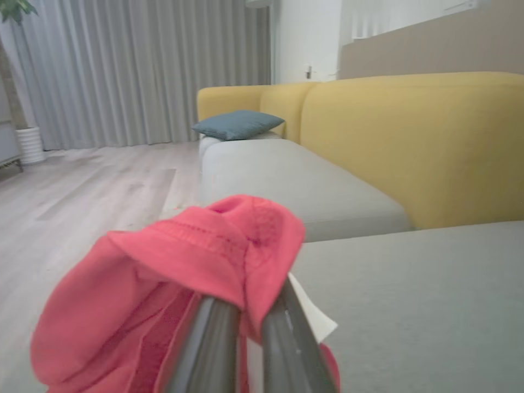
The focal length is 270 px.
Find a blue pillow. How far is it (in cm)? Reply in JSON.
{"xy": [233, 126], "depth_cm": 169.6}
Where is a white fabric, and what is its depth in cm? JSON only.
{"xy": [269, 170], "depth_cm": 97.3}
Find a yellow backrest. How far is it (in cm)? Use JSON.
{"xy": [444, 137], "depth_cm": 64.5}
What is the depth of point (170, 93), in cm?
345.8
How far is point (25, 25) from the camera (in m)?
2.913
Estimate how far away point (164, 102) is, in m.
3.494
